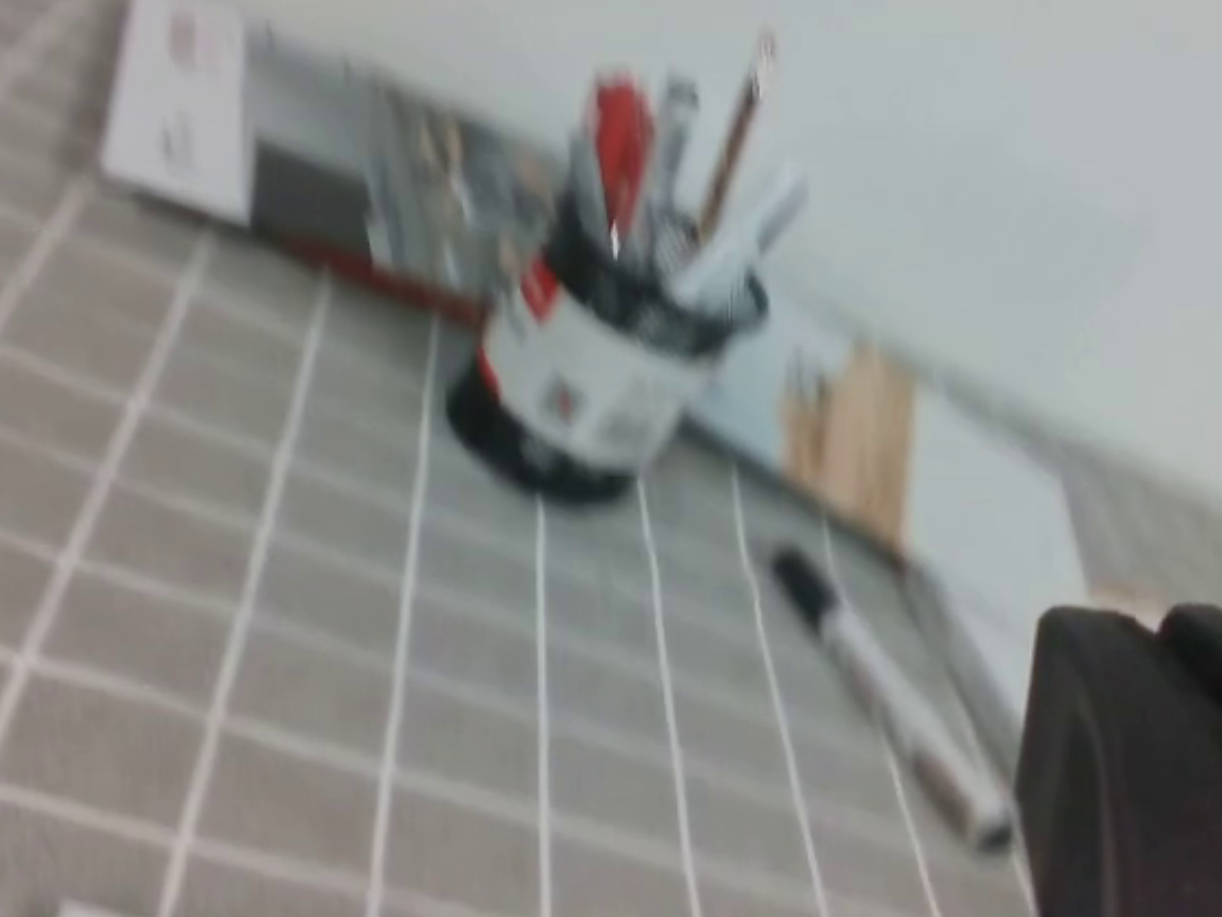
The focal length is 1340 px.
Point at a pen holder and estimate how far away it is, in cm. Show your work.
Location: (587, 371)
Endpoints: (503, 299), (682, 409)
Size in pixels = √((682 - 503)² + (409 - 299)²) = 210 px
Physical size ≈ 7.9 cm
Depth = focal length · physical size / size in pixels = 1340 · 7.9 / 210 = 50.4 cm
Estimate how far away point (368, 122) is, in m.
0.657
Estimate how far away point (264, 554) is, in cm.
40.8
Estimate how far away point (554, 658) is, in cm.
44.0
